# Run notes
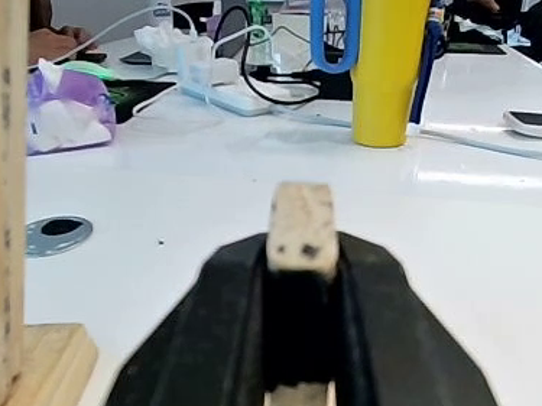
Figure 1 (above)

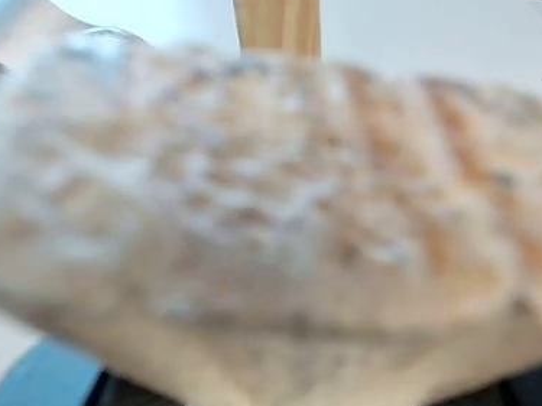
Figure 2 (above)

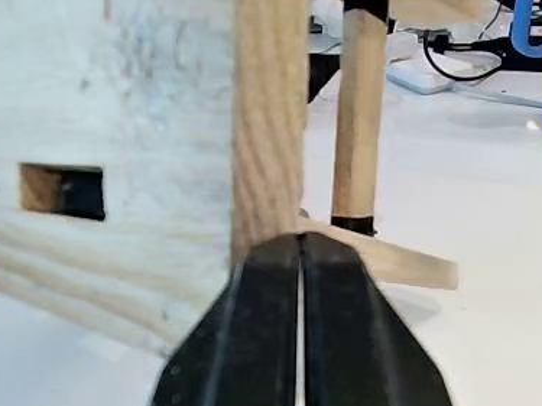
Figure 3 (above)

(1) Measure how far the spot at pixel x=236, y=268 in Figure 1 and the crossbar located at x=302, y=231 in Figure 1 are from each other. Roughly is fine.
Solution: It comes to 15 millimeters.
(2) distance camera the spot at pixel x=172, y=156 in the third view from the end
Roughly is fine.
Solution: The spot at pixel x=172, y=156 in the third view from the end sits about 459 millimeters away.
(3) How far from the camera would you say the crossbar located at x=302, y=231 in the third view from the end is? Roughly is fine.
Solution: Somewhere near 82 millimeters.
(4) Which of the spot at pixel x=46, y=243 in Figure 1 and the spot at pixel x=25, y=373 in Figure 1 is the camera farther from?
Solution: The spot at pixel x=46, y=243 in Figure 1 sits farther back.
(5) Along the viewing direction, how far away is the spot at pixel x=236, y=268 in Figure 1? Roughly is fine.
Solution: Roughly 76 millimeters from the viewpoint.
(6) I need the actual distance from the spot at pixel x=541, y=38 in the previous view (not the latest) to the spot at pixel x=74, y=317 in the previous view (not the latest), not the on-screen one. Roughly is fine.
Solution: Roughly 693 millimeters in a straight line.
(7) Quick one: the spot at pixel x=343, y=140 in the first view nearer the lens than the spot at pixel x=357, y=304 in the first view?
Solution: No.
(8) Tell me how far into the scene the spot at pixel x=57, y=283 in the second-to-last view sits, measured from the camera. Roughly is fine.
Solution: 53 millimeters.
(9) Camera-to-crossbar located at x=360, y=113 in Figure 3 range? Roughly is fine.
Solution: The camera is 176 millimeters from the crossbar located at x=360, y=113 in Figure 3.
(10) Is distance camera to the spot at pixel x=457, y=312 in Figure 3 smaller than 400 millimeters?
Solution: Yes.
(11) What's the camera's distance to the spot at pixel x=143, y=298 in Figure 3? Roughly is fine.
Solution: Roughly 121 millimeters.
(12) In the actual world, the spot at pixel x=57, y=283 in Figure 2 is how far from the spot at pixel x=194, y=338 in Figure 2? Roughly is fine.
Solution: About 18 millimeters apart.
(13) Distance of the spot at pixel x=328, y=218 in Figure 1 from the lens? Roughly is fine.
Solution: Estimated at 85 millimeters.
